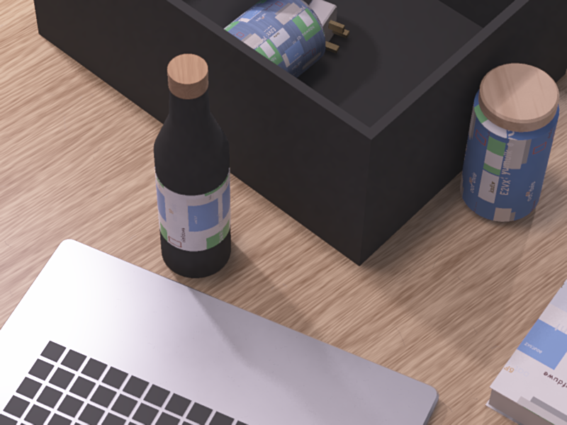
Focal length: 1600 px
grip width for the jar at column 509, row 142	0.07 m
grip width for the bottle	0.06 m
viewer distance to the jar at column 509, row 142	1.31 m
